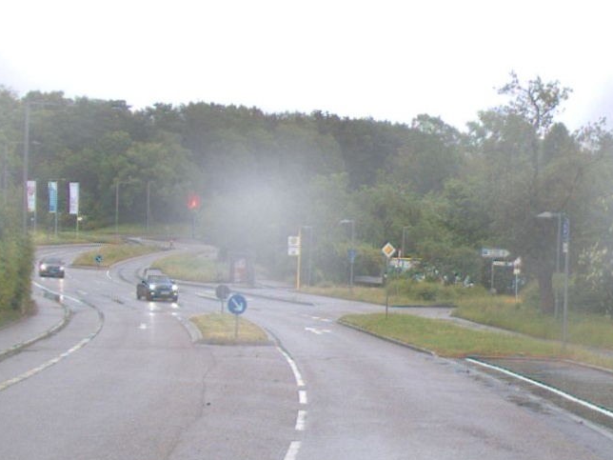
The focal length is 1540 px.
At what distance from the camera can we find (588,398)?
2360 centimetres

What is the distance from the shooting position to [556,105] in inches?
2347

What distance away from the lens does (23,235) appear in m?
63.0

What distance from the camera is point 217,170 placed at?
154 feet

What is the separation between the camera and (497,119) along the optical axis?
59813 mm

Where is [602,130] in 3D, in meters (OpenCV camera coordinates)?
(10.78, -3.54, 55.69)

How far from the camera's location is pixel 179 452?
15741mm

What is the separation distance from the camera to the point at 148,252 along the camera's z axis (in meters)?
46.9

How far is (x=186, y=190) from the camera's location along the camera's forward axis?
4693cm

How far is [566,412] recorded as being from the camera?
810 inches
